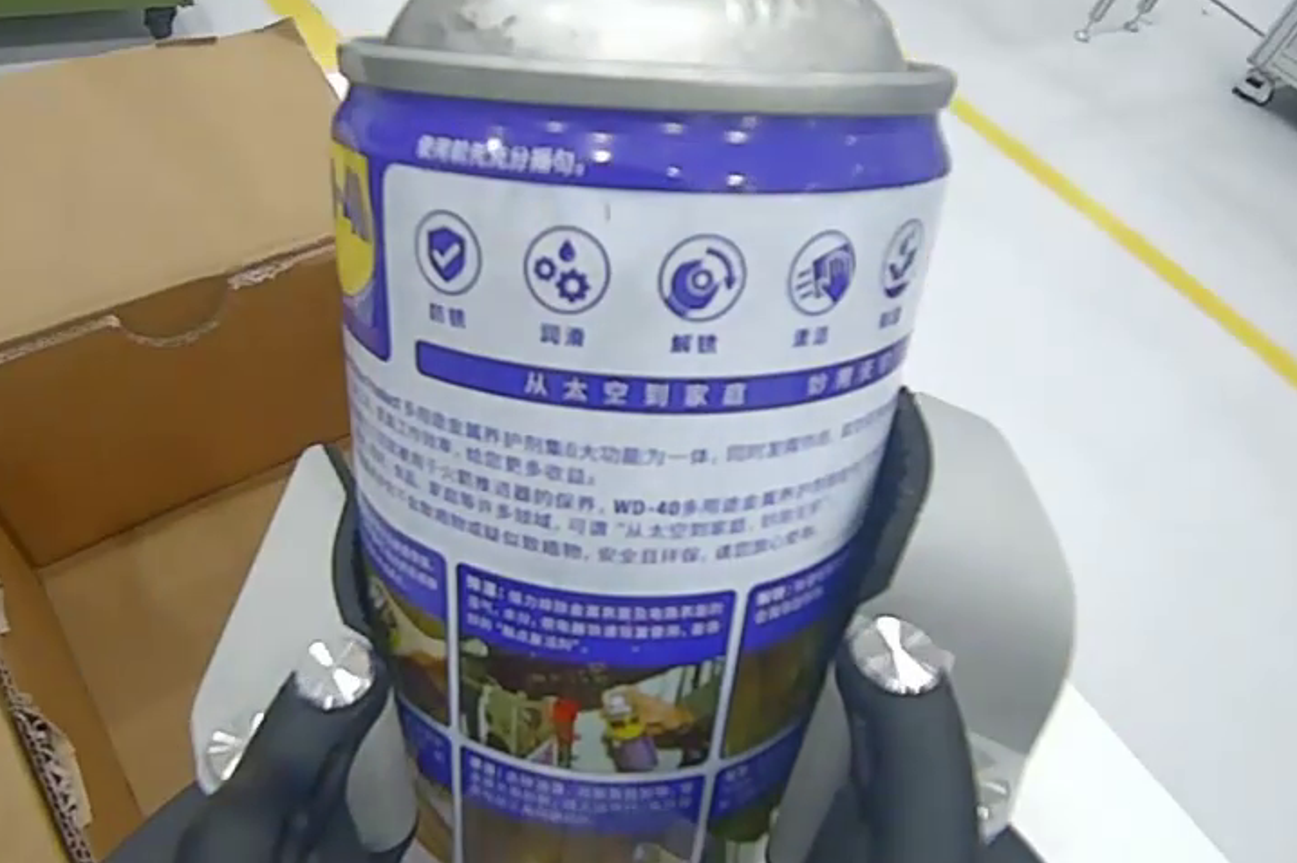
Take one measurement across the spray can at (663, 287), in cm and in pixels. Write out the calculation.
Physical size ≈ 5.6 cm
Opposite edges: (338, 274), (919, 298)
Size in the image = √((919 − 338)² + (298 − 274)²) = 581 px
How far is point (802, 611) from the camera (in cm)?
9.1
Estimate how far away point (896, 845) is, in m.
0.070
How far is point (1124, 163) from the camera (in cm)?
219.7
